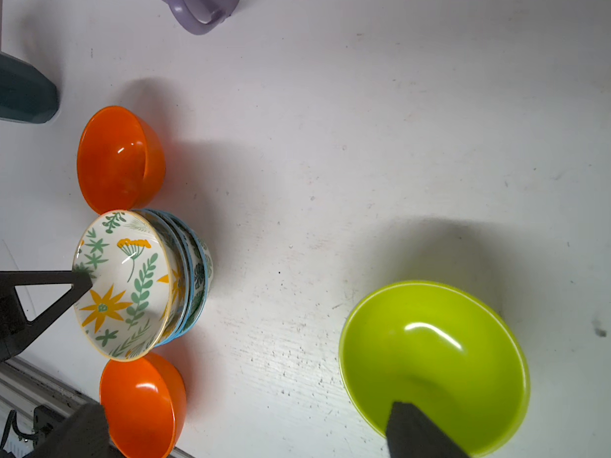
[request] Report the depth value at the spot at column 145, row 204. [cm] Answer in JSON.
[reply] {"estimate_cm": 34.8}
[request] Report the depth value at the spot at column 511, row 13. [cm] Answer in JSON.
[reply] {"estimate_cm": 26.9}
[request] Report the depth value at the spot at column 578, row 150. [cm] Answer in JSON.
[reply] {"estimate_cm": 26.0}
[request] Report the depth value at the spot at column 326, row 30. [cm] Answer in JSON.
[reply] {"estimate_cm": 30.6}
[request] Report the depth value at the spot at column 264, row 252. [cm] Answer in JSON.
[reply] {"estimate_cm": 32.9}
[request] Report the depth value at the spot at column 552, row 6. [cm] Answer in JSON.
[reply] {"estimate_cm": 26.2}
